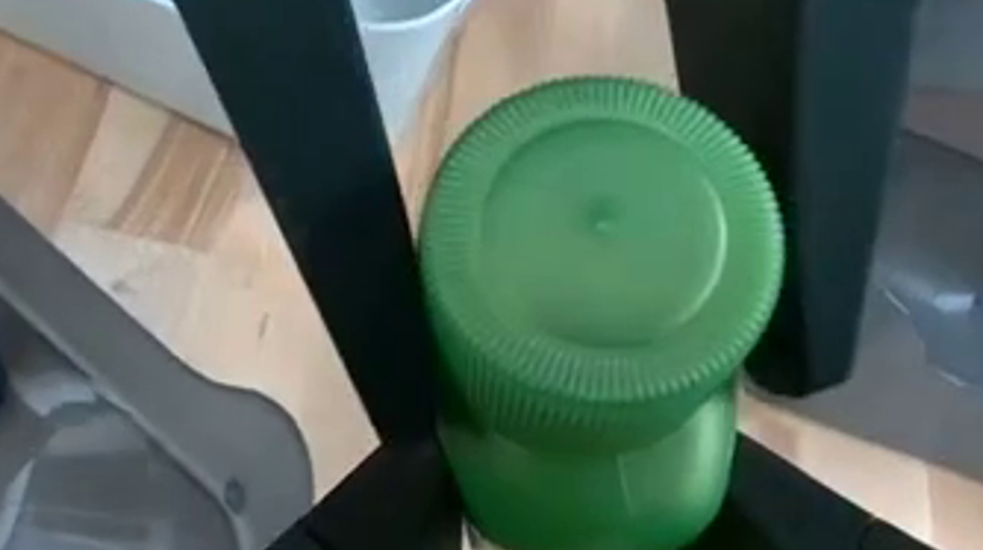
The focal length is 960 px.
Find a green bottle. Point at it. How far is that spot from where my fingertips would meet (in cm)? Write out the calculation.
Where the fingertips would meet: at (573, 452), depth ~ 10.9 cm
Green bottle: at (598, 222), depth ~ 5.9 cm
Ahead = object depth - fingertip depth = 5.9 - 10.9 = -5.0 cm
Right of the fingertips ~ -0.3 cm
Down from the fingertips ~ -2.3 cm
Straight-line distance = sqrt(ahead**2 + right**2 + down**2) = sqrt((-5.0)**2 + (-0.3)**2 + (-2.3)**2) = 5.5 cm
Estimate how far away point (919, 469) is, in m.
0.29
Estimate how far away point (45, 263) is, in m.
0.22
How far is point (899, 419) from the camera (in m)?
0.26
